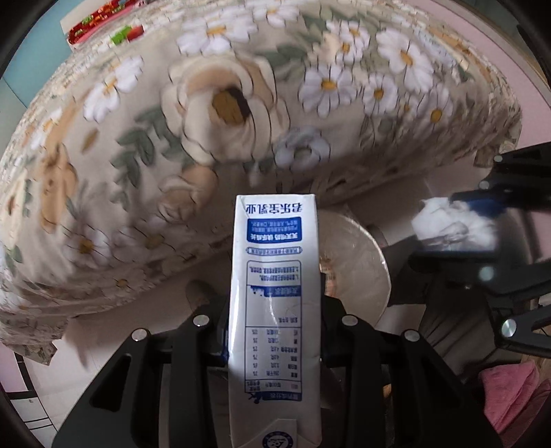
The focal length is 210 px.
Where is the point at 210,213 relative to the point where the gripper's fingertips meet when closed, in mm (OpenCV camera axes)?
(-57, -48, 44)

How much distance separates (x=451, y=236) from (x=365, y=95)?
0.128 meters

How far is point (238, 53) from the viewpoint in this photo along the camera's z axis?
106mm

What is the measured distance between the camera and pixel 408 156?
0.244 metres

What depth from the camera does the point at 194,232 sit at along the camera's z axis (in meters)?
0.190

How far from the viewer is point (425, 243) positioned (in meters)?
0.091

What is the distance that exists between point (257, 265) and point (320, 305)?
1.15 inches

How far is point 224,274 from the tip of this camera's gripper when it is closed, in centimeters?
49.2

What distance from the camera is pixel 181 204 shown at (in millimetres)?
145

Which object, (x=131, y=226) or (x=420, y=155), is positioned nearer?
(x=131, y=226)

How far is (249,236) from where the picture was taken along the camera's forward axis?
0.088m

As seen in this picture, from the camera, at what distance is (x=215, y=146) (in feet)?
0.426

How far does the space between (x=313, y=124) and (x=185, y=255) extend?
24.2cm

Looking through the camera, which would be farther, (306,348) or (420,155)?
(420,155)

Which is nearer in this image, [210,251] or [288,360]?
[288,360]

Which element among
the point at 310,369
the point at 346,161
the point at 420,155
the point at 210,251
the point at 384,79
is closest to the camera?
the point at 310,369

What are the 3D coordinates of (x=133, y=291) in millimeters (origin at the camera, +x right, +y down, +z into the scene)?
(-228, 98, 265)

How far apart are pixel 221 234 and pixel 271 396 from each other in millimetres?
206

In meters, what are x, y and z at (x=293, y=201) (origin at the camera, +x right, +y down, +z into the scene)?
(0.007, -0.012, 0.094)

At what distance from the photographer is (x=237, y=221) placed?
0.091m

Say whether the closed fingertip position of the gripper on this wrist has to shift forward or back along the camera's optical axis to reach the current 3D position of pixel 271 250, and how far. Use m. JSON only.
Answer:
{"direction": "back", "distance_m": 0.045}

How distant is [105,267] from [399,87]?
32.0 cm

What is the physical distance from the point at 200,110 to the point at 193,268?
0.550m

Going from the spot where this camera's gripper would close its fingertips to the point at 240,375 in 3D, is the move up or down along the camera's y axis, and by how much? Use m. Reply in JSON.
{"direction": "down", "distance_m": 0.020}

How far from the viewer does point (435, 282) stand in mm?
270

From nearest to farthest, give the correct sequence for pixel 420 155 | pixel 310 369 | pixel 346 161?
pixel 310 369 < pixel 346 161 < pixel 420 155

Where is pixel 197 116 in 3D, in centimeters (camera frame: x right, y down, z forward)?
(-5.2, -7.3, 11.6)
